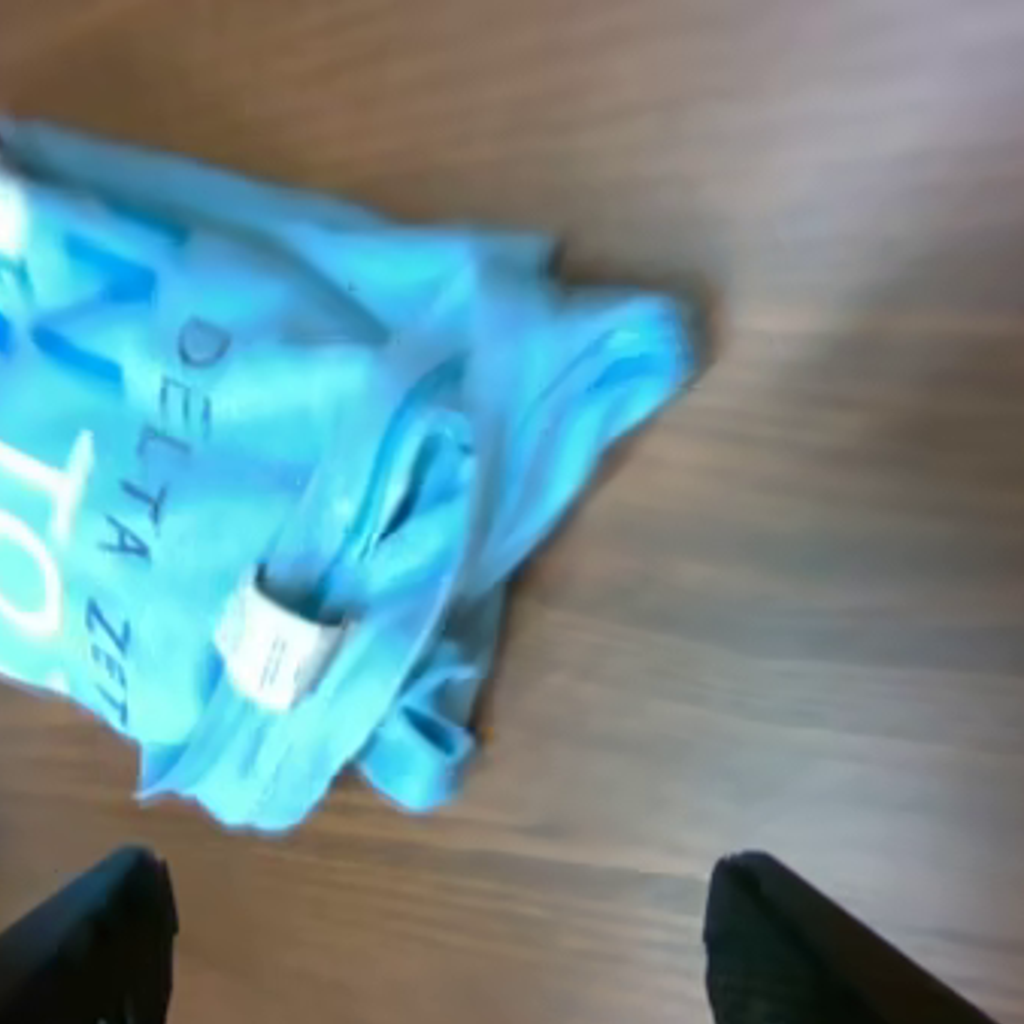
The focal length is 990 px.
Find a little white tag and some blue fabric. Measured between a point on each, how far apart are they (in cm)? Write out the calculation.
Little white tag: pixel (274, 646), depth ~ 24.3 cm
Blue fabric: pixel (286, 383), depth ~ 24.2 cm
Offset across the image ~ 6.5 cm
Depth offset = 24.3 - 24.2 = 0.1 cm
Total distance = sqrt(offset across the image**2 + depth offset**2) = sqrt(6.5**2 + 0.1**2) = 6.5 cm
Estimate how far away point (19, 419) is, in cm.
26.8
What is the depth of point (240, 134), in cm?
27.8
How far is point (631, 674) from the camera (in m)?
0.279
